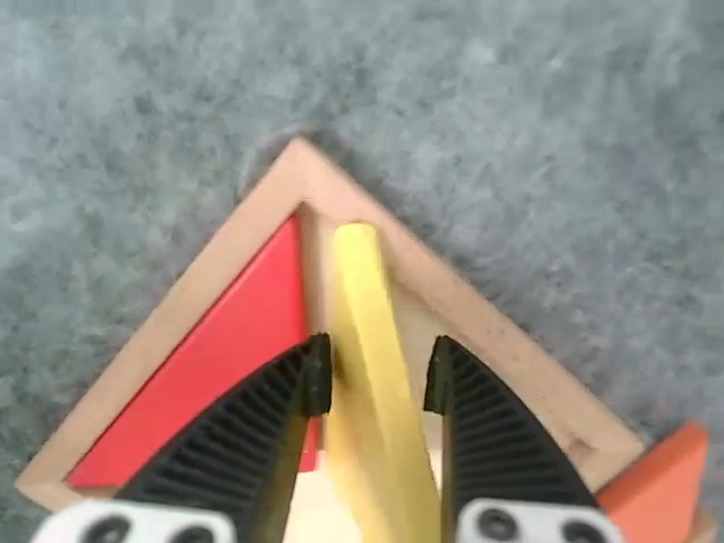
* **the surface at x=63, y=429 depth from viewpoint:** 13.4 centimetres.
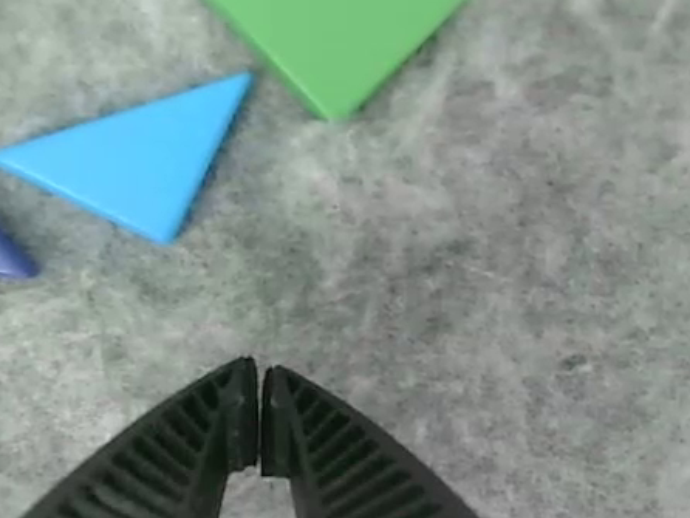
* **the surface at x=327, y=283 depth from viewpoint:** 13.3 centimetres.
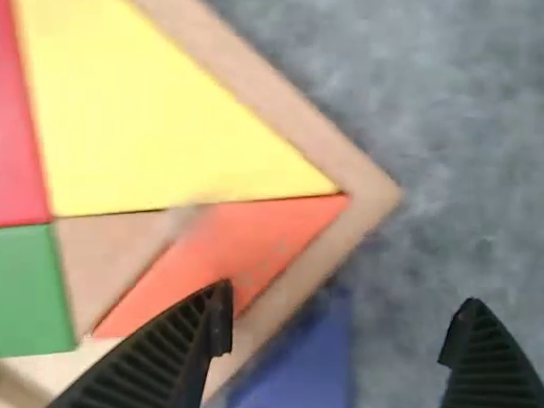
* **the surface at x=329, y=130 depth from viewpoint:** 10.9 centimetres.
